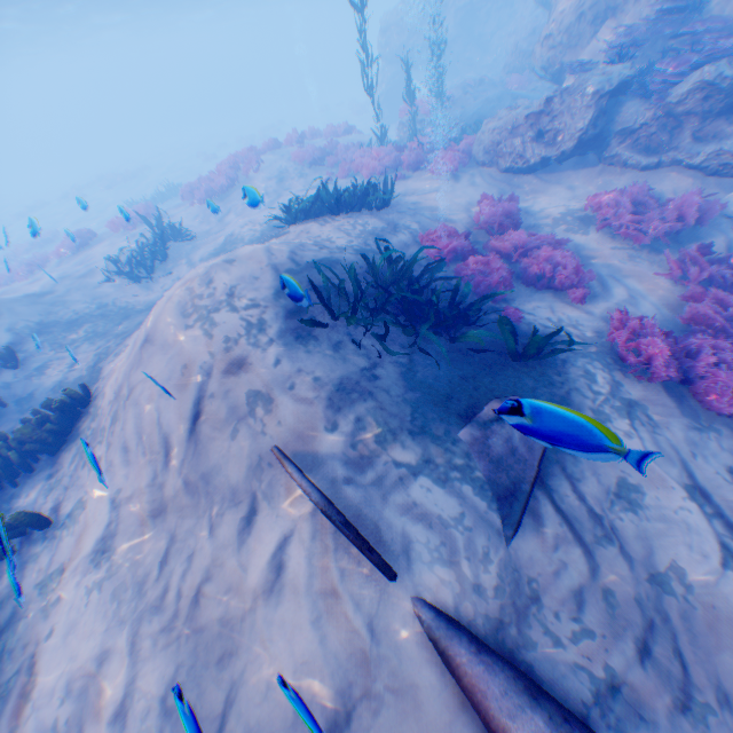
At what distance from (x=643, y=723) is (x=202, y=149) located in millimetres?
55879

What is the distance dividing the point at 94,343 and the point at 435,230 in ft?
29.5

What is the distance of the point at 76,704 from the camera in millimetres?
3811

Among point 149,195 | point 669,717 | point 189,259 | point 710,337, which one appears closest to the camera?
point 669,717

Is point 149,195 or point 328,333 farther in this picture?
point 149,195

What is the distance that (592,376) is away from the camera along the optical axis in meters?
5.52

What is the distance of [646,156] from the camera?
9320 millimetres

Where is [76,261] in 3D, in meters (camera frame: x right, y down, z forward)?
(-12.43, -4.49, 15.70)

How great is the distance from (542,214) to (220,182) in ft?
50.1

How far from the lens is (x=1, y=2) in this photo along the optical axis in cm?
2577

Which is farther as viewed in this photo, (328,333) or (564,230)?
(564,230)

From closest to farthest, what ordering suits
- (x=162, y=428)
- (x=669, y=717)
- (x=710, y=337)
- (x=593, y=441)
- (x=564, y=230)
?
(x=593, y=441), (x=669, y=717), (x=162, y=428), (x=710, y=337), (x=564, y=230)

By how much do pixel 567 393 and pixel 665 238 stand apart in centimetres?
566

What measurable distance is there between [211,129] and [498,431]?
7515 centimetres

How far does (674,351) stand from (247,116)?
81.9 m

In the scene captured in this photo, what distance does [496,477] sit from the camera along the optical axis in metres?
4.34

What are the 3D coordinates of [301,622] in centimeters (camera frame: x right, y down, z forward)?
(-64, 252, 361)

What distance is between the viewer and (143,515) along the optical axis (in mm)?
4883

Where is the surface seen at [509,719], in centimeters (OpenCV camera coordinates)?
(117, 289, 300)

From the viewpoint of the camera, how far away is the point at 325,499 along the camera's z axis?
3.35 metres

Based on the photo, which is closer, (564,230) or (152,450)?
(152,450)

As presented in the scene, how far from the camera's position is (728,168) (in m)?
8.13

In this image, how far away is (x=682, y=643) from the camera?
11.8ft
